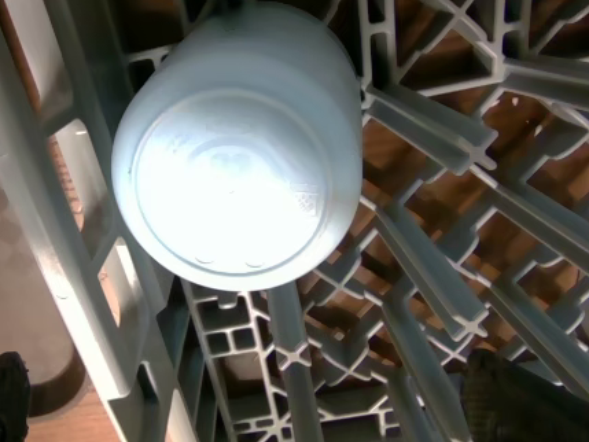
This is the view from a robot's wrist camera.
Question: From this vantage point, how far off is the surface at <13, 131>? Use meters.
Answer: The depth is 0.090 meters.

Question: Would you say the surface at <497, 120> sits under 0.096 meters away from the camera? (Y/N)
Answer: N

